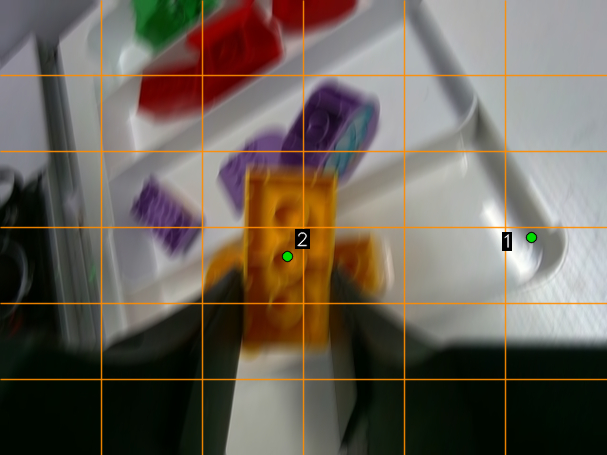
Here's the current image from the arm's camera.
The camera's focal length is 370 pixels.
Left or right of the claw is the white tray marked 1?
Right.

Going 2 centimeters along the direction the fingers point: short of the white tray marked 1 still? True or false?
True.

